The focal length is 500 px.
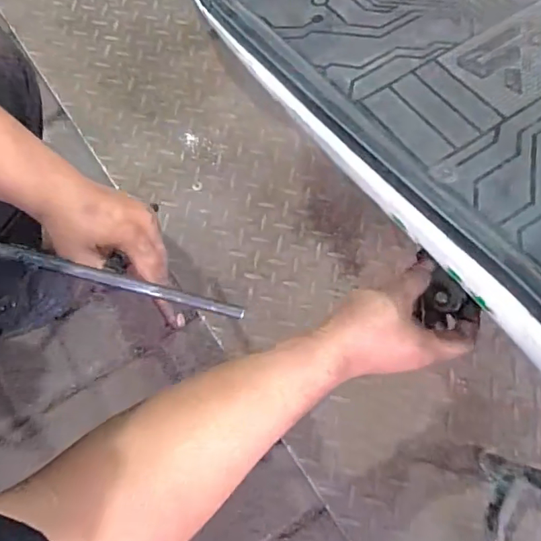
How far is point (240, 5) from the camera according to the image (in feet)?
1.562

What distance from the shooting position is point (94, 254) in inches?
14.97

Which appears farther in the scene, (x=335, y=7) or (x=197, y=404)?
(x=335, y=7)

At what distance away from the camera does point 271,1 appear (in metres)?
0.476

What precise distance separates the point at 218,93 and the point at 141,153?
0.172 m

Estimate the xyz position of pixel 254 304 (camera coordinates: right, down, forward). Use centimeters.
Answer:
(-2.4, 5.0, 73.8)

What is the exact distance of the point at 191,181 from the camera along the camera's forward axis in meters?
0.804

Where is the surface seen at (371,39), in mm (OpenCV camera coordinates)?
(88, -201, 440)

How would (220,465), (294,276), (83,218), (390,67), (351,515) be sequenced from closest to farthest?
(220,465) → (83,218) → (390,67) → (351,515) → (294,276)

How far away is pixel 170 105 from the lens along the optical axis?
0.852 metres

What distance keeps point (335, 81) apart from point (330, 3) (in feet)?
0.304

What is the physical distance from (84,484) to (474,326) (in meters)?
0.326

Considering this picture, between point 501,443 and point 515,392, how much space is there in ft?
0.249

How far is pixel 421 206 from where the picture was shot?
0.370m

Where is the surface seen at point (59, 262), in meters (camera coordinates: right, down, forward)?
(-0.146, -0.006, 0.337)

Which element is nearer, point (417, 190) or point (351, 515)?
point (417, 190)

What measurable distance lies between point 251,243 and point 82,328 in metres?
0.287

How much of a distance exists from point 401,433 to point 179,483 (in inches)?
17.31

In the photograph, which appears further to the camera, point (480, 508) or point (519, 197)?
point (480, 508)

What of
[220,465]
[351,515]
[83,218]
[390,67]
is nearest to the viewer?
[220,465]

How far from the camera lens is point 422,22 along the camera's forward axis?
441 millimetres

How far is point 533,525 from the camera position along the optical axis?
2.158ft

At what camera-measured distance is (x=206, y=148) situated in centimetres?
82.6
